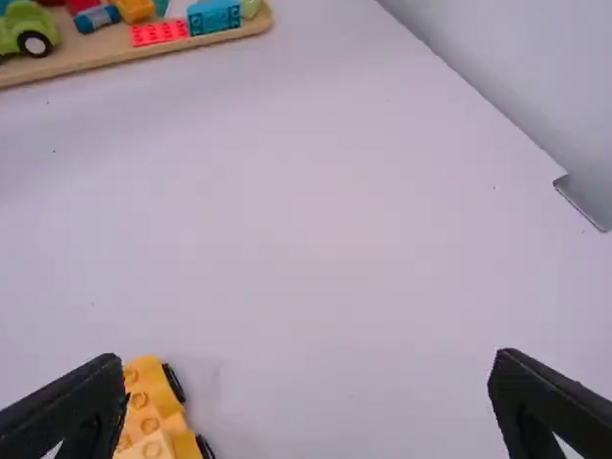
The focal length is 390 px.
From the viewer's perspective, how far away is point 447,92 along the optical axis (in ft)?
1.439

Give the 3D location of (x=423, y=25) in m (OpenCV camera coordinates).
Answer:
(0.157, -0.272, 0.511)

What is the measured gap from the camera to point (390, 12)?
55.2cm

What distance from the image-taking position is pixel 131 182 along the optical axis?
33.4cm

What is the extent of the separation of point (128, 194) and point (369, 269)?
0.212 metres

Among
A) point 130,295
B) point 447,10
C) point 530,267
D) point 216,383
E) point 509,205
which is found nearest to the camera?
point 216,383

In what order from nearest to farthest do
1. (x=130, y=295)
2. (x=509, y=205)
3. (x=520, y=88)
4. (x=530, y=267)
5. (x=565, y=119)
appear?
1. (x=130, y=295)
2. (x=530, y=267)
3. (x=509, y=205)
4. (x=565, y=119)
5. (x=520, y=88)

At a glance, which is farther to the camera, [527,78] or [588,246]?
[527,78]

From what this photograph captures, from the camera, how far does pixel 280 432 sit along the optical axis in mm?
240

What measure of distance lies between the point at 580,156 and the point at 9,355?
0.523m

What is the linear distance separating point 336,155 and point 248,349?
0.200 meters

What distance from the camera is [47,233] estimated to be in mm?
302

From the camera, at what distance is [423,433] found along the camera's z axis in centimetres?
24.5

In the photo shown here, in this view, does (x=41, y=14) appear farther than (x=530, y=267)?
Yes

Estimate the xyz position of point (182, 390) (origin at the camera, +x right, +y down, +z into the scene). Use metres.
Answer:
(-0.080, 0.104, 0.247)

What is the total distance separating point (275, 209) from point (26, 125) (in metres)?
0.253

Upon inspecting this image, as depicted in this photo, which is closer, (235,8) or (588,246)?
(588,246)

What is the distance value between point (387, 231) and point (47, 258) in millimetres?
269

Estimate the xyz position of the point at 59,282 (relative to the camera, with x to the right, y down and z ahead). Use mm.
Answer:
(-182, 39, 281)

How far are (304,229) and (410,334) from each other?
117 mm

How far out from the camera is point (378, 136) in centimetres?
38.9

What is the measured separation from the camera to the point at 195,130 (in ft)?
1.226

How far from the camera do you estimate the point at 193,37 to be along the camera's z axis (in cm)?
43.4
